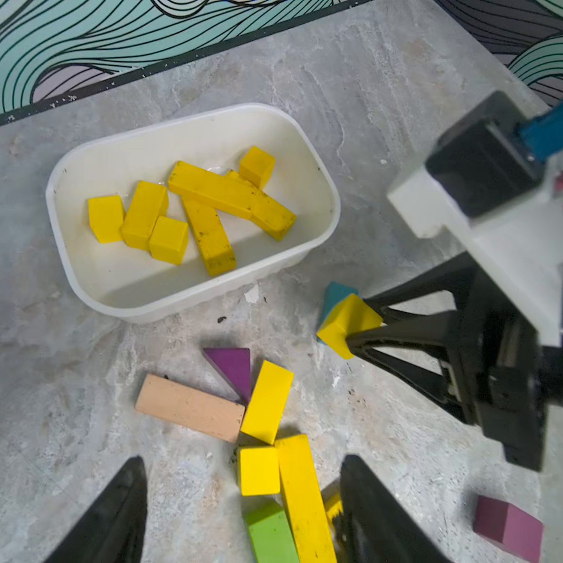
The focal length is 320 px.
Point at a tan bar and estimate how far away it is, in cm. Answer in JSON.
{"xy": [188, 407], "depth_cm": 26.7}
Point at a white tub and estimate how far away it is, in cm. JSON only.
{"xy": [324, 195], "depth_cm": 30.8}
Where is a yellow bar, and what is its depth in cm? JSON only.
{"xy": [303, 491], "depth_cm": 25.5}
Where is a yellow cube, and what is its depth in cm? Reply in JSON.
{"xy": [260, 471], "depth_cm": 24.4}
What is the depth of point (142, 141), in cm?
30.3
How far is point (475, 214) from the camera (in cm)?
12.4
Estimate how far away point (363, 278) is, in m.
0.346
